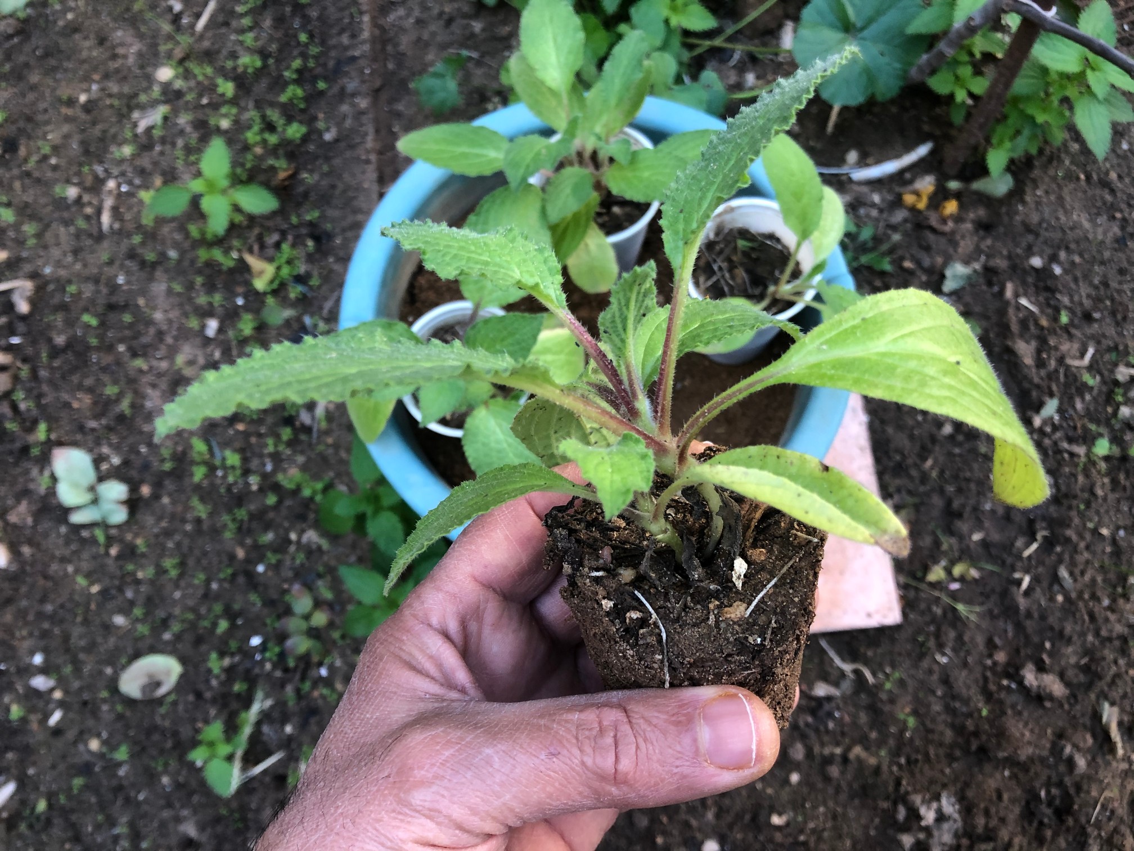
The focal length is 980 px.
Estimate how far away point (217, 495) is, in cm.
49.4
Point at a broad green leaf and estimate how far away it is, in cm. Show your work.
Pixel: (325, 371)
Endpoints: (166, 405), (506, 358)
Apparent size = sqrt((506 - 166)^2 + (405 - 358)^2) = 343 px
Real size ≈ 7.4 cm
Distance = focal length * real size / apparent size = 980 * 7.4 / 343 = 21.1 cm
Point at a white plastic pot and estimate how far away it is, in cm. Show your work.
Pixel: (762, 226)
Endpoints: (755, 197), (755, 355)
Apparent size = 355 - 197 = 158 px
Real size ≈ 7.1 cm
Distance = focal length * real size / apparent size = 980 * 7.1 / 158 = 44.0 cm
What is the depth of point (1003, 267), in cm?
48.8
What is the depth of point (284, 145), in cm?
54.0
